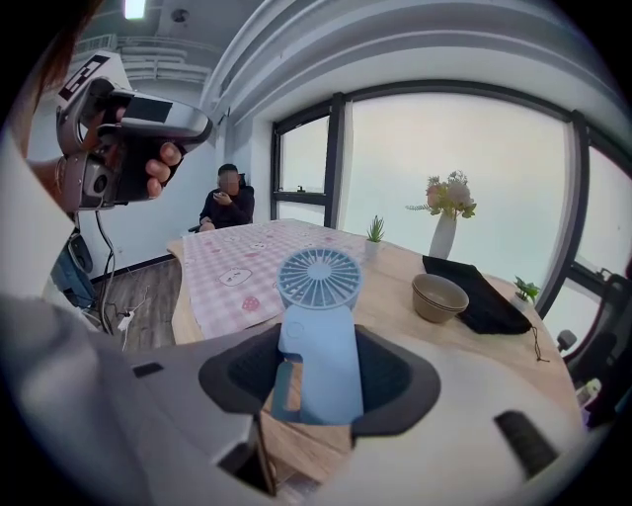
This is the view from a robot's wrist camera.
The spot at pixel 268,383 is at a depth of 6.9 centimeters.
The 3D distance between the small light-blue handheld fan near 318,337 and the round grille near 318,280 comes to 4.0 centimeters.
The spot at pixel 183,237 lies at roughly 59.4 centimeters from the camera.
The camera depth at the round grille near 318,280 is 10.9 centimeters.
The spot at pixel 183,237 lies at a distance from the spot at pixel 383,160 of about 131.1 centimeters.
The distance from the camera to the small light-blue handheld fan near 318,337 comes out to 8.3 centimeters.
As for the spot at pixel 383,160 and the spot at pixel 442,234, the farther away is the spot at pixel 383,160.
